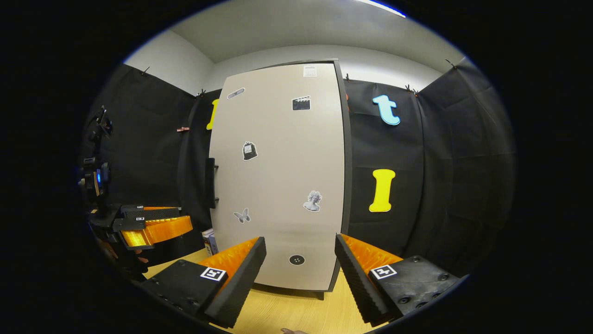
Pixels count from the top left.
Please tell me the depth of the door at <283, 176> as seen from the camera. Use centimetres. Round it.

Looks like 31 cm.

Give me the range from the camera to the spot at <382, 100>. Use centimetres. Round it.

80 cm or so.

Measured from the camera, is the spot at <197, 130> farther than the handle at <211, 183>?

yes

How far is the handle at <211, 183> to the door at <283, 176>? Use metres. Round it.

Around 0.18 m.

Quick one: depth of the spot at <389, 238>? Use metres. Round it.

Approximately 0.79 m.

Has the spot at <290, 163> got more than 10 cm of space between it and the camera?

yes

